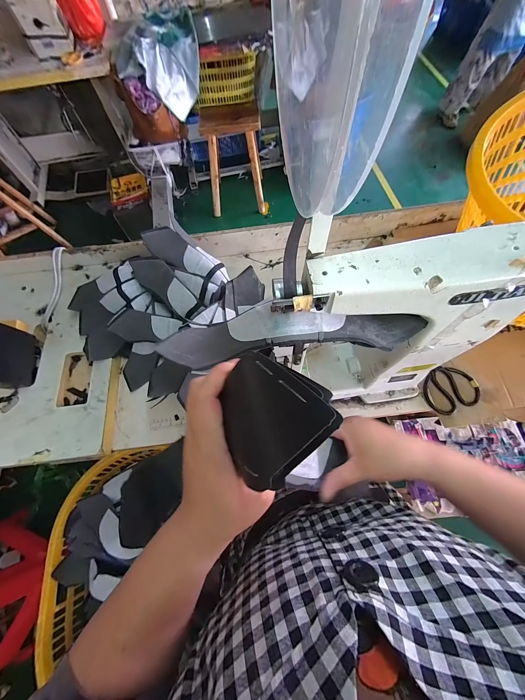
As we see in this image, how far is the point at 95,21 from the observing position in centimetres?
129.4

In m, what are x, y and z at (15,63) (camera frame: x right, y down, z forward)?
(-1.237, -1.436, 1.289)

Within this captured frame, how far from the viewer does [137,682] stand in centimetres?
19.7

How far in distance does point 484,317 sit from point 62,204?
2.525 m

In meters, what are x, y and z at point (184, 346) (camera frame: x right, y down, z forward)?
(-0.097, -0.005, 0.318)

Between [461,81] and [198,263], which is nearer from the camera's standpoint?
[198,263]

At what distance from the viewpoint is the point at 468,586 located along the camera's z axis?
0.567ft

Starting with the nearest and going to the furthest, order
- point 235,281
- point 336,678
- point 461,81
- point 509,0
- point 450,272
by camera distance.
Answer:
point 336,678 < point 450,272 < point 235,281 < point 509,0 < point 461,81

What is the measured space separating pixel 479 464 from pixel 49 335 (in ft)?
2.973

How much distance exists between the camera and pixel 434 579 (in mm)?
181

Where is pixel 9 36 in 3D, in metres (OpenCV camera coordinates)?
(-1.222, -1.518, 1.245)

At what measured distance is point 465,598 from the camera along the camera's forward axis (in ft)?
0.552

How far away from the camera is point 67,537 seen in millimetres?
711

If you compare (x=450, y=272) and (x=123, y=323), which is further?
(x=123, y=323)

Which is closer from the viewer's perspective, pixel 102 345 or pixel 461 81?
pixel 102 345

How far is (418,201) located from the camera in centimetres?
172.1

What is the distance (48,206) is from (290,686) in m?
2.599

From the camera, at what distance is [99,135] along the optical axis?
1.884 meters

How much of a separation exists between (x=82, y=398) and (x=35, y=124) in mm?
2140

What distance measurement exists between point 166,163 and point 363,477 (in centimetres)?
202.5

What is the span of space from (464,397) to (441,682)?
1.861ft

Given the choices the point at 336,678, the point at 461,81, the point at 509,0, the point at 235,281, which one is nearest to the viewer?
the point at 336,678

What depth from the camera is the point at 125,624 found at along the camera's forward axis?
205 millimetres
